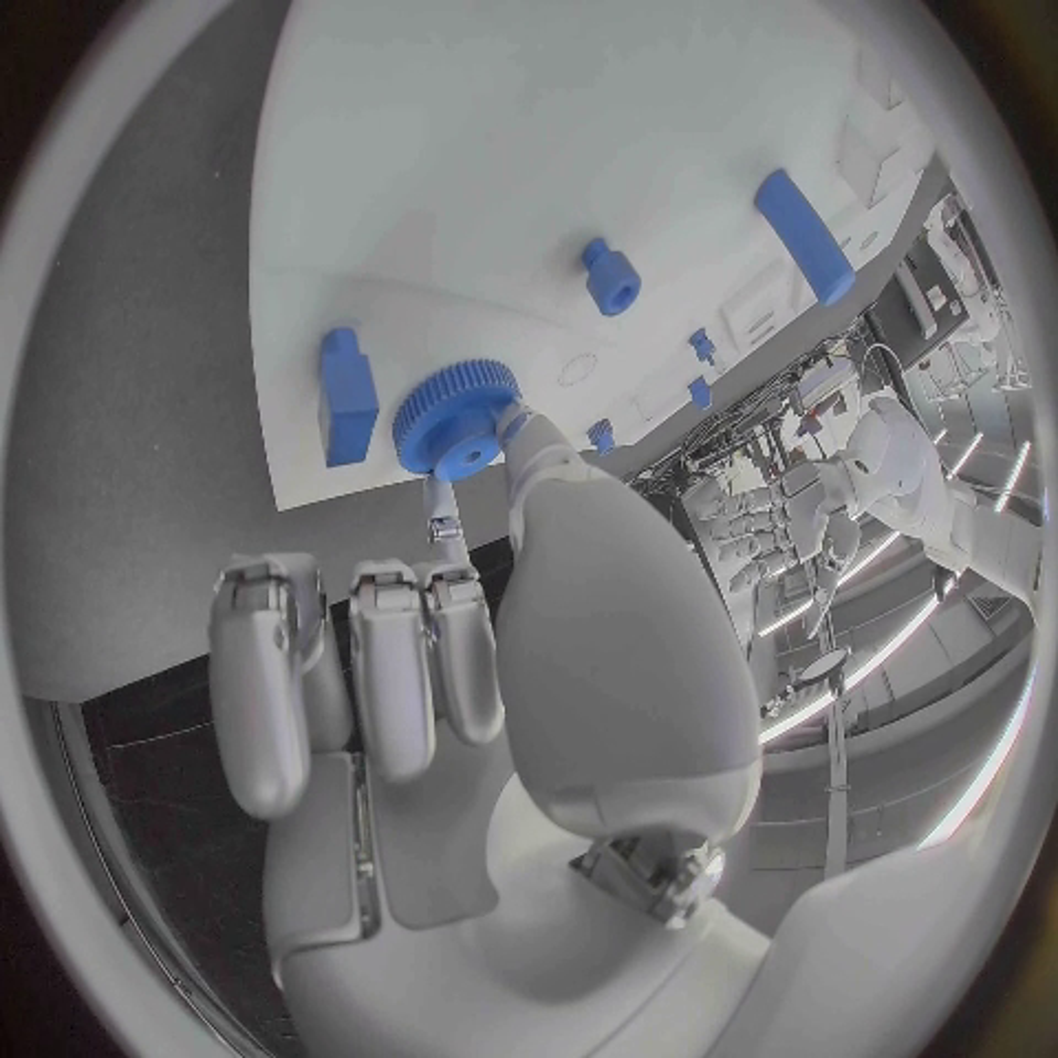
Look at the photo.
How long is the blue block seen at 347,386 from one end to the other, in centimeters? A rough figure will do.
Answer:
3cm
